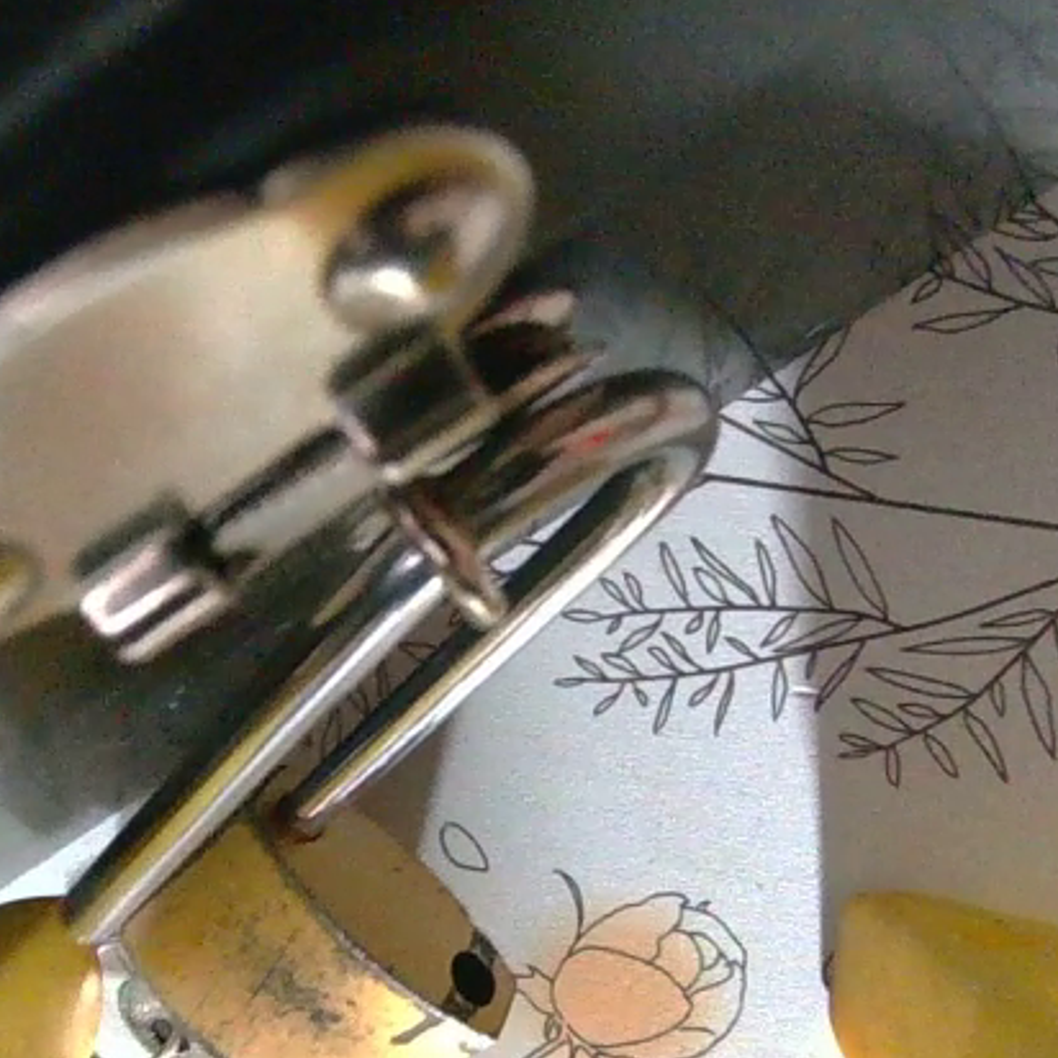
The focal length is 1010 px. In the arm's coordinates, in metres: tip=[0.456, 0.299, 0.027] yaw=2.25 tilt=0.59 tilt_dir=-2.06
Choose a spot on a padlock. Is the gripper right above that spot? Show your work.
Padlock: at (301, 966)
Where the gripper would land: (469, 941)
Error right in the picture: about -0.012 m
Error up in the picture: about 0.001 m
Picture right, in the arm's axes = (cos(yaw), sin(yaw)) = (cos(2.25), sin(2.25)) = (-0.628, 0.778)
Picture up, in the arm's axes = (-sin(yaw), cos(yaw)) = (-0.778, -0.628)
Move = error right * picture right + error up * picture up = -0.012 * (-0.628, 0.778) + 0.001 * (-0.778, -0.628) = (0.007, -0.010) m
Goal = tip + move = (0.456, 0.299) + (0.007, -0.010) = (0.463, 0.289) m
Distance to move = sqrt(0.007^2 + (-0.010)^2) = 0.012 m
Lined up (within 0.02 m)? 0.012 < 0.02, so yes
